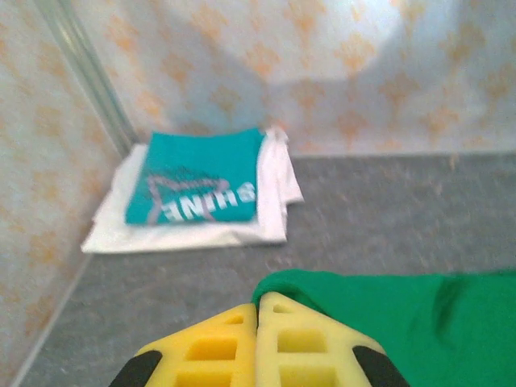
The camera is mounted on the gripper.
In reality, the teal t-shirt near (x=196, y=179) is 19.2 cm wide.
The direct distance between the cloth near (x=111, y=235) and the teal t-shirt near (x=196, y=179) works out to 15.3 cm.
